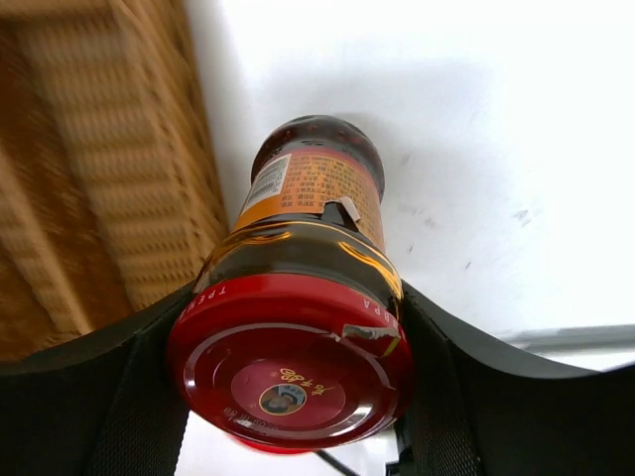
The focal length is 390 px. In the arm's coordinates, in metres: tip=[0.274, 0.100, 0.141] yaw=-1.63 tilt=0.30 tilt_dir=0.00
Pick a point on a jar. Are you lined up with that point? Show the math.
Jar: at (290, 352)
Where the gripper would land: (301, 286)
Gap right in the picture: about 0.000 m
Gap up in the picture: about 0.026 m (measured parallel to the ground, though from here the point appears below the landing spot)
Picture right, in the arm's axes = (cos(yaw), sin(yaw)) = (cos(-1.63), sin(-1.63)) = (-0.059, -0.998)
Picture up, in the arm's axes = (-sin(yaw), cos(yaw)) = (0.998, -0.059)
Move = gap right * picture right + gap up * picture up = 0.000 * (-0.059, -0.998) + 0.026 * (0.998, -0.059) = (0.026, -0.002) m
Goal = tip + move = (0.274, 0.100) + (0.026, -0.002) = (0.300, 0.098) m
Length of the move = sqrt(0.026^2 + (-0.002)^2) = 0.026 m
Lined up (within 0.02 m)? 0.026 >= 0.02, so no
